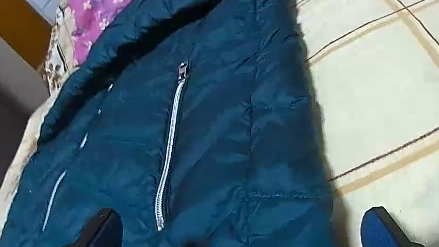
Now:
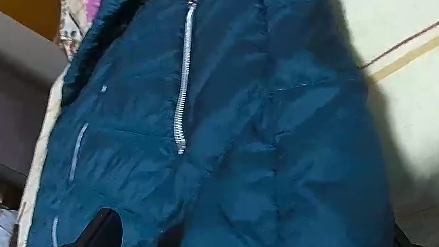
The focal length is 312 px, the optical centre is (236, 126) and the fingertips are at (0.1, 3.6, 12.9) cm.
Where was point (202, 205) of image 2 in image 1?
out of view
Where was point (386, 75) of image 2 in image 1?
[352, 190]
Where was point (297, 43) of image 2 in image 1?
[277, 153]
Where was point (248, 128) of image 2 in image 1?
[225, 225]
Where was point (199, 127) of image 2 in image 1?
[179, 213]
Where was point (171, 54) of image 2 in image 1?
[157, 128]
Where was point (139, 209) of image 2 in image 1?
out of view
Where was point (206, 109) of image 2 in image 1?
[187, 198]
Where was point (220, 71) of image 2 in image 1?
[203, 163]
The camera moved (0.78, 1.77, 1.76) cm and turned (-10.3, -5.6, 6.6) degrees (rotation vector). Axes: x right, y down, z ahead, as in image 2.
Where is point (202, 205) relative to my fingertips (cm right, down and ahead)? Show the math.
Same point in image 1: out of view, so can't triangulate
Depth ≈ 11.7 cm
Right of the camera = (x - centre x) · depth / focal length = (202 - 236) · 11.7 / 312 = -1.3 cm
Down from the camera = (y - centre y) · depth / focal length = (205 - 126) · 11.7 / 312 = 3.0 cm
From the fingertips = (right, down, depth) - fingertips = (-1.3, 3.0, 11.7) - (0.1, 3.6, 12.9) = (-1.4, -0.6, -1.2) cm
Would the fingertips close on that exact spot? yes
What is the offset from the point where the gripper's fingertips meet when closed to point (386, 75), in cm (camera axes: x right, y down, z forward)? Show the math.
Same point in image 1: (352, 190)
Lens distortion: too large to triangulate
Depth ≈ 11.2 cm
Right of the camera ≈ 5.9 cm
Down from the camera ≈ -2.0 cm
From the fingertips = (right, down, depth) - fingertips = (5.9, -2.0, 11.2) - (0.1, 3.6, 12.9) = (5.8, -5.6, -1.7) cm
Would the fingertips close on that exact spot? no
